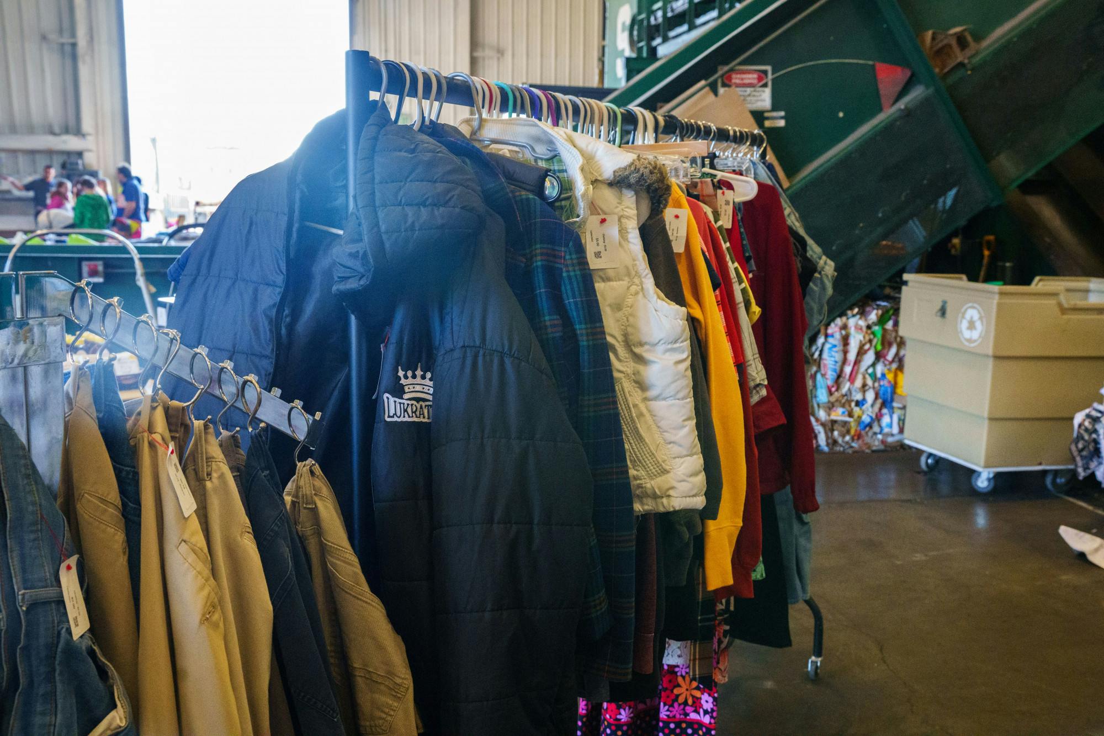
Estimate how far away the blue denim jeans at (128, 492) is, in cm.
84.8
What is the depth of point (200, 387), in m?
0.979
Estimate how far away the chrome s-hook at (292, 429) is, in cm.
102.6
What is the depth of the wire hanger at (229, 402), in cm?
100.4
